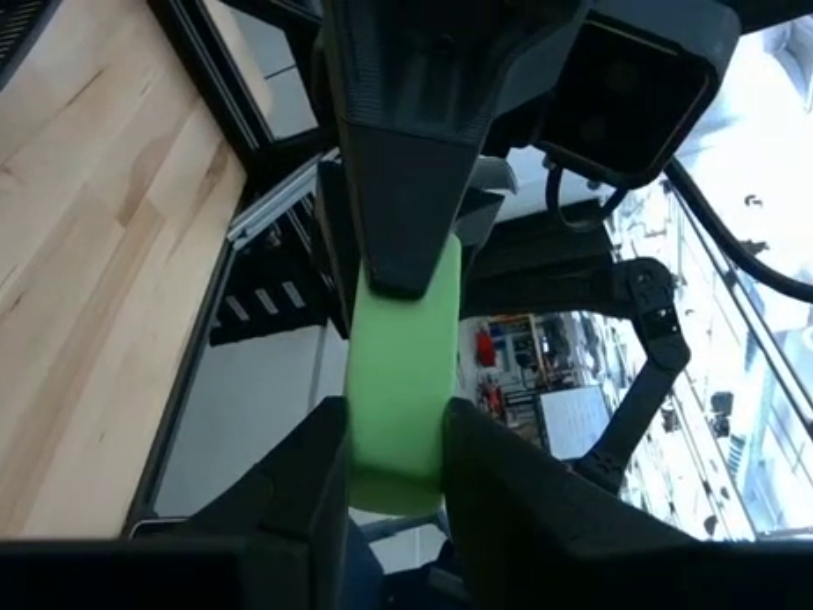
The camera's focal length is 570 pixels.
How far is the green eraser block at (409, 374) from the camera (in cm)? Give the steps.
Actual size ≈ 2.0 cm
Edge pixels: (347, 371), (455, 377)
Apparent size = √((455 − 347)² + (377 − 371)²) = 108 px
Depth = focal length × actual size ÷ apparent size = 570 × 2.0 ÷ 108 = 10.6 cm
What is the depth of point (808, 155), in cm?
343.3
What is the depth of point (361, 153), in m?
0.12
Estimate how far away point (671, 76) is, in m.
0.16
